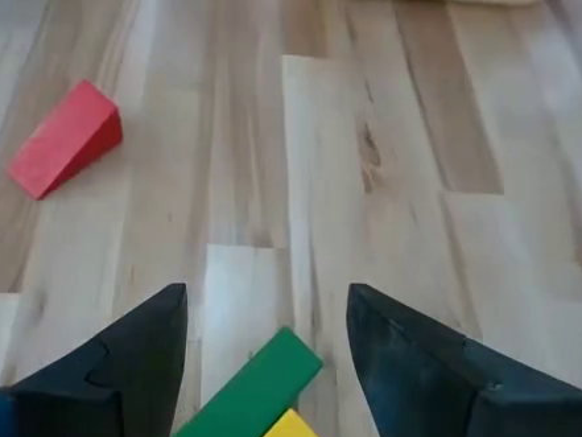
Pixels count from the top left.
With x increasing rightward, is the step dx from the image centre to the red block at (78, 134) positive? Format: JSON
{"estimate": "no"}
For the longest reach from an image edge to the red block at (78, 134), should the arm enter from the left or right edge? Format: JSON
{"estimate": "right"}
